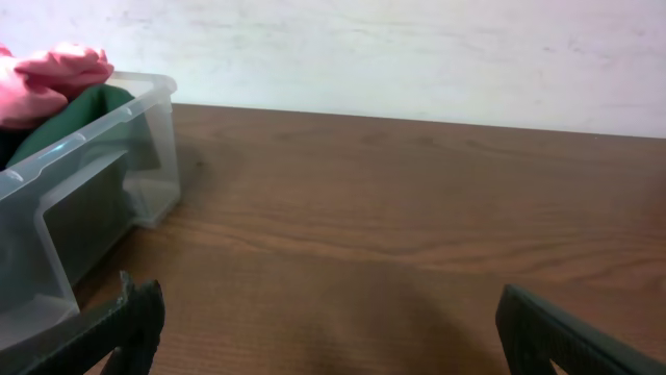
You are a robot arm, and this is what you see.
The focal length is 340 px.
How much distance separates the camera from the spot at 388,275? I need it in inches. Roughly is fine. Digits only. 12
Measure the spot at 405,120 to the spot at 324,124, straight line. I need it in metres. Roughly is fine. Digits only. 0.15
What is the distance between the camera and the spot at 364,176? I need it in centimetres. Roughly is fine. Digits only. 45
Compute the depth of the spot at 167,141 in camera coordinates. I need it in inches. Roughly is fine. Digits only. 14
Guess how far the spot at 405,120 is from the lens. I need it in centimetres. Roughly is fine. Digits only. 60
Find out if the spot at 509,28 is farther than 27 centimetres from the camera yep
